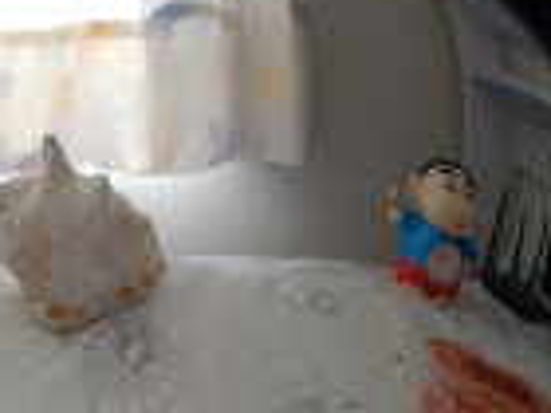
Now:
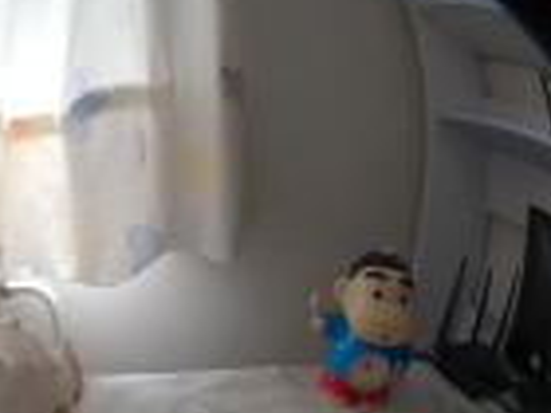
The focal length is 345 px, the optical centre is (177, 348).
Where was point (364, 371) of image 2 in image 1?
[439, 262]
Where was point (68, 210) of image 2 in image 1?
[145, 102]
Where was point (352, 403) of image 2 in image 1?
[428, 295]
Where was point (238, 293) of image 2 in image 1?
[301, 204]
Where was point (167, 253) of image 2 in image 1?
[234, 159]
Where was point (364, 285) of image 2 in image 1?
[436, 179]
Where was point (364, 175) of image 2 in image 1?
[412, 111]
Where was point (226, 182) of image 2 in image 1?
[298, 92]
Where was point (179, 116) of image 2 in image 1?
[248, 37]
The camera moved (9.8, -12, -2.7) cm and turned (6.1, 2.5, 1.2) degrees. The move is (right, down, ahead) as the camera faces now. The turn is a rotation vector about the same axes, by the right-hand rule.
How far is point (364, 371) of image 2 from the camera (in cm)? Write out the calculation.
In image 1: (439, 262)
Lens distortion: too large to triangulate
Depth by eye ≈ 42.0 cm
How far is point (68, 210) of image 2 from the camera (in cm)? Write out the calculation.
In image 1: (145, 102)
Lens distortion: too large to triangulate
Depth by eye ≈ 51.0 cm
